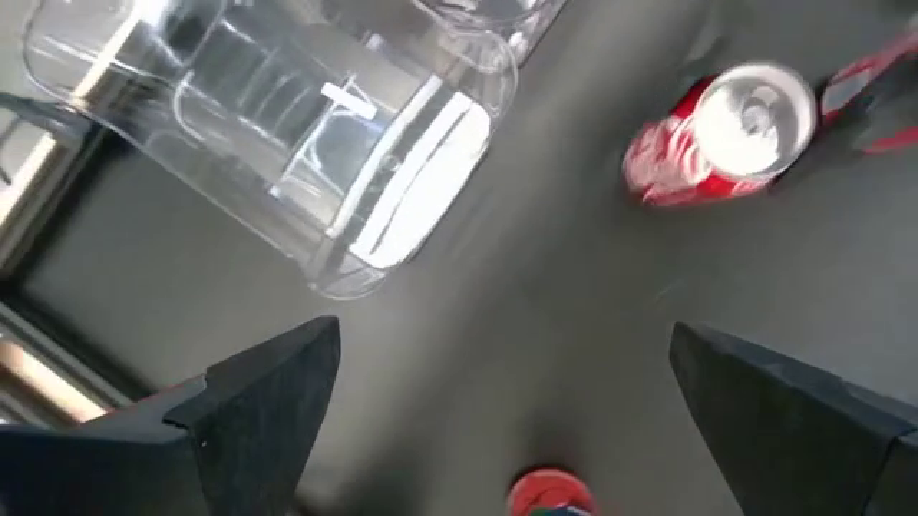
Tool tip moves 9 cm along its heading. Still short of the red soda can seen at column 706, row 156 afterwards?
yes
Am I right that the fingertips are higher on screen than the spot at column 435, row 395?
Yes.
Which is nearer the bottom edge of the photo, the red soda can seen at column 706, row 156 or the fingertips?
The fingertips are nearer the bottom of the photo than the red soda can seen at column 706, row 156.
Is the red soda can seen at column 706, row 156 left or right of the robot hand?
Right, judging by the image.
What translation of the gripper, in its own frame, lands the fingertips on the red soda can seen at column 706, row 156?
The gripper should go 11.1 cm right, 2.6 cm up and 13.9 cm forward.
